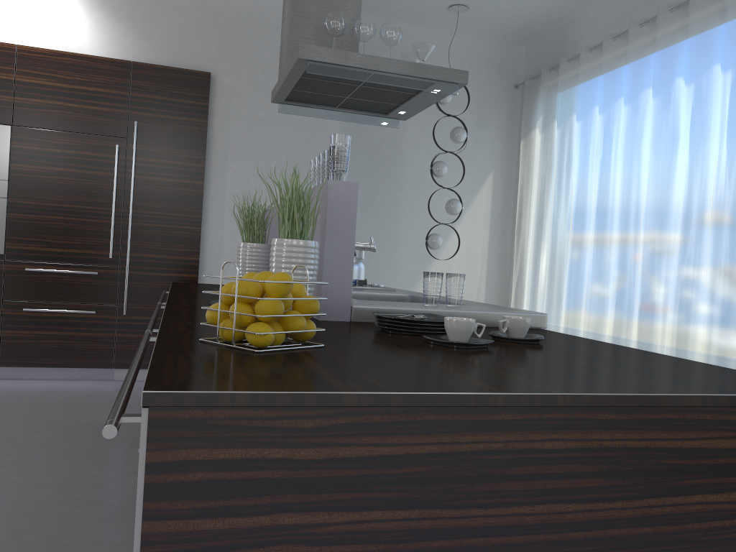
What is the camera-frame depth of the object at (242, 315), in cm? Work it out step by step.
Edge pixels: (242, 302), (242, 328)
Real span parallel to the image plane ≈ 5.4 cm
Span in pixels = 328 − 302 = 26 px
Focal length ≈ 640 px
Distance from the camera = focal length × real span / span in pixels = 640 × 5.4 / 26 = 132.9 cm
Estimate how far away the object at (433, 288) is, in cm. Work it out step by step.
Edge pixels: (433, 271), (432, 306)
Real span parallel to the image plane ≈ 12.1 cm
Span in pixels = √((433 − 432)² + (306 − 271)²) = 35 px
Distance from the camera = focal length × real span / span in pixels = 640 × 12.1 / 35 = 221.3 cm
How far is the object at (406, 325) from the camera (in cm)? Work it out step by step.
Edge pixels: (376, 325), (444, 328)
Real span parallel to the image plane ≈ 19.7 cm
Span in pixels = √((444 − 376)² + (328 − 325)²) = 68 px
Distance from the camera = focal length × real span / span in pixels = 640 × 19.7 / 68 = 185.4 cm
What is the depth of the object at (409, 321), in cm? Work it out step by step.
Edge pixels: (375, 320), (443, 320)
Real span parallel to the image plane ≈ 19.7 cm
Span in pixels = 443 − 375 = 68 px
Distance from the camera = focal length × real span / span in pixels = 640 × 19.7 / 68 = 185.4 cm
